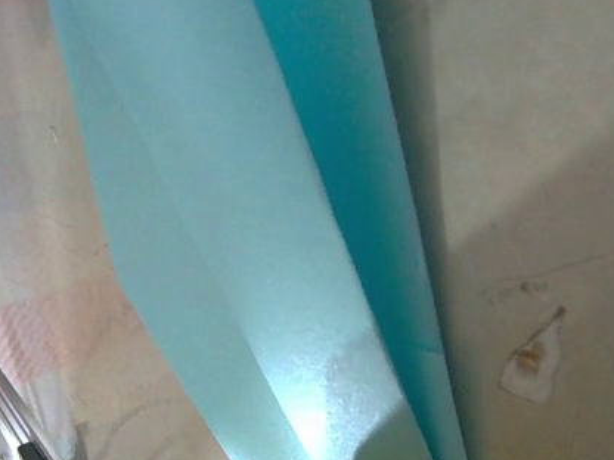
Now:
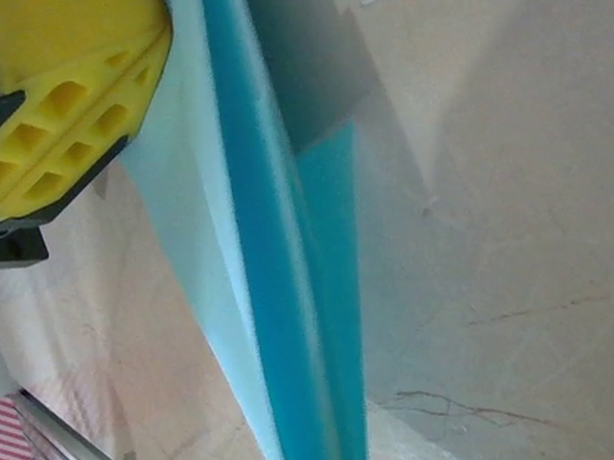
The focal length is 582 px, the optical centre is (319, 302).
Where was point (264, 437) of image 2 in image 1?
out of view
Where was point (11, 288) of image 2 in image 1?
out of view
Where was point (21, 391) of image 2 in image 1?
out of view
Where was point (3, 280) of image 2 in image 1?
out of view
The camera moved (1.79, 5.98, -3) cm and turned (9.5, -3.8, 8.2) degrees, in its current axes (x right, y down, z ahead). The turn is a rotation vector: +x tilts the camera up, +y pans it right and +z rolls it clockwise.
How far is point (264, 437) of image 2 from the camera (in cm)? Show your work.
Match in image 1: out of view, so can't triangulate
Depth by eye ≈ 16.0 cm
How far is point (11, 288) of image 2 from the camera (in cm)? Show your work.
Match in image 1: out of view, so can't triangulate
Depth by eye ≈ 37.5 cm
